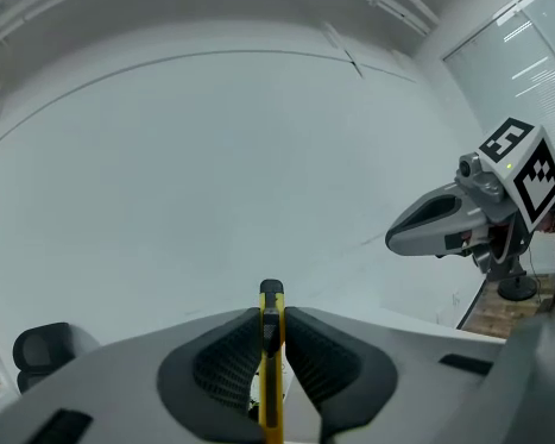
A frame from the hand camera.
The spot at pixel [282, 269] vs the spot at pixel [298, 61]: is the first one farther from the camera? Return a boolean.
False
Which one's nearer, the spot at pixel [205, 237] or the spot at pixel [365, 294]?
The spot at pixel [205, 237].
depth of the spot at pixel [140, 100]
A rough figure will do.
Roughly 544 mm from the viewpoint.
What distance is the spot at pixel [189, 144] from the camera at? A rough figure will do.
Approximately 588 mm.
